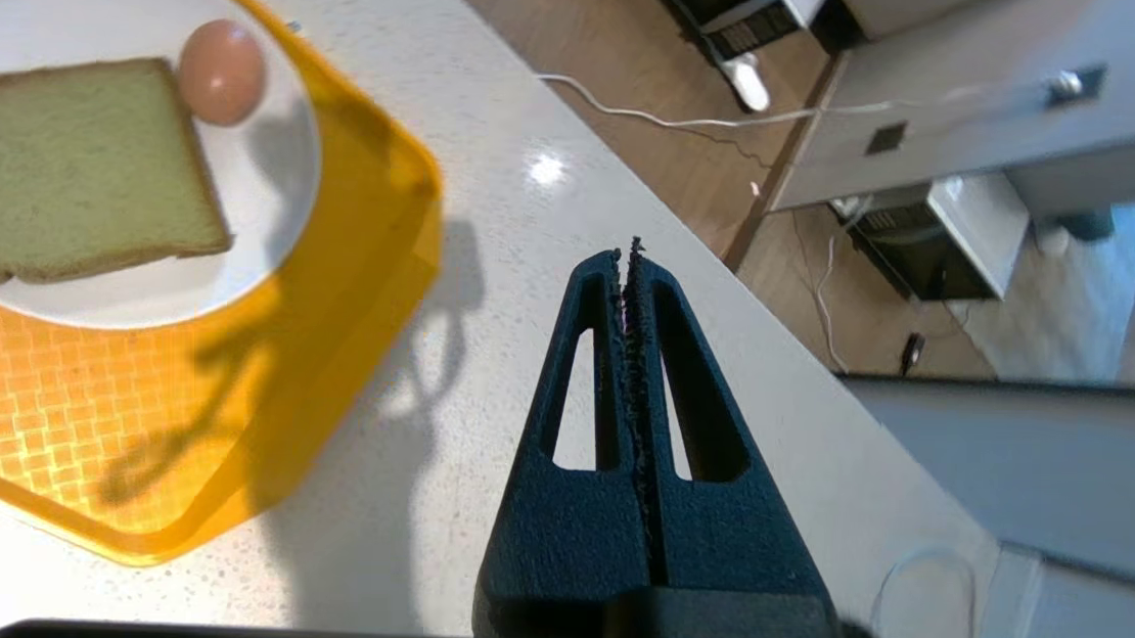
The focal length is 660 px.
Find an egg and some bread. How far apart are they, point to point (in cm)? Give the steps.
Egg: pixel (220, 69), depth ≈ 34.9 cm
Bread: pixel (56, 186), depth ≈ 32.7 cm
Offset in the image plane ≈ 9.8 cm
Depth offset = 34.9 - 32.7 = 2.2 cm
Distance = √(offset in the image plane² + depth offset²) = √(9.8² + 2.2²) = 10.0 cm
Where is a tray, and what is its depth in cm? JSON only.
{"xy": [138, 434], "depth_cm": 36.5}
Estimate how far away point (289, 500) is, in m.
0.412
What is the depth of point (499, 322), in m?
0.492
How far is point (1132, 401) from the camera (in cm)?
90.5
